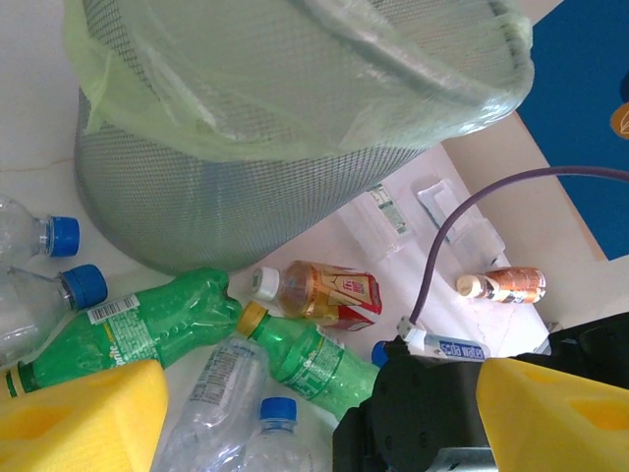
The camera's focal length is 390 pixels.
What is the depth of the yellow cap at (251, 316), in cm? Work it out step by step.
Actual span ≈ 2.8 cm
Edges: (241, 331), (259, 305)
Span in the image = √((259 - 241)² + (331 - 305)²) = 32 px
Distance = focal length × actual span / span in the image = 390 × 2.8 / 32 = 34.1 cm
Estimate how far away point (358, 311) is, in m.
0.378
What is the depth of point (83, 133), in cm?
26.3
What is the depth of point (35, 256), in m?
0.291
